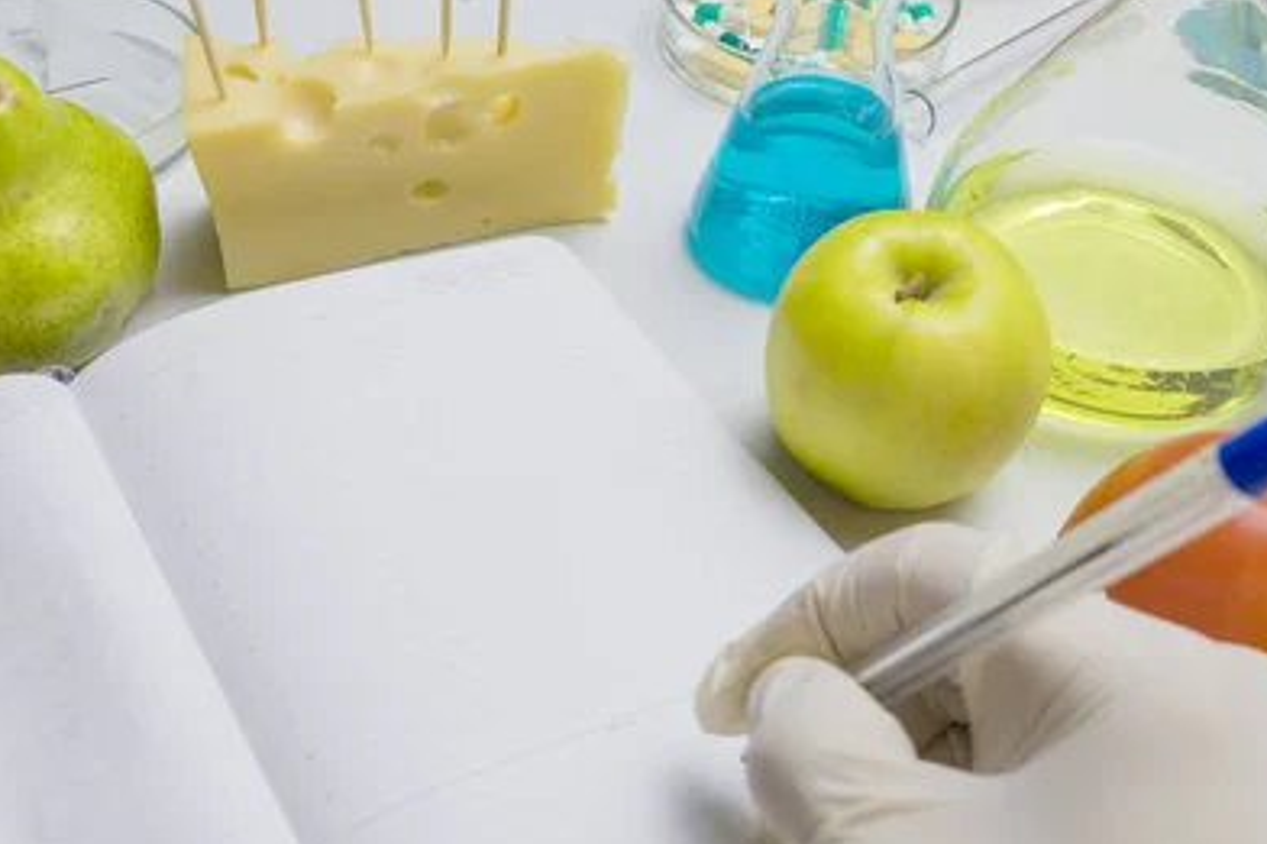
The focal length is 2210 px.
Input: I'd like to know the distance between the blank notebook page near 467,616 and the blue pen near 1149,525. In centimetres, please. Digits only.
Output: 15.3
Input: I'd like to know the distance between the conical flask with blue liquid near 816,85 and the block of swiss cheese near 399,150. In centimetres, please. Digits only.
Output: 10.8
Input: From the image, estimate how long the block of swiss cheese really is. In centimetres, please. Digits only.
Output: 11.0
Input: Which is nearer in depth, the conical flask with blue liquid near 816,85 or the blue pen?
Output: blue pen
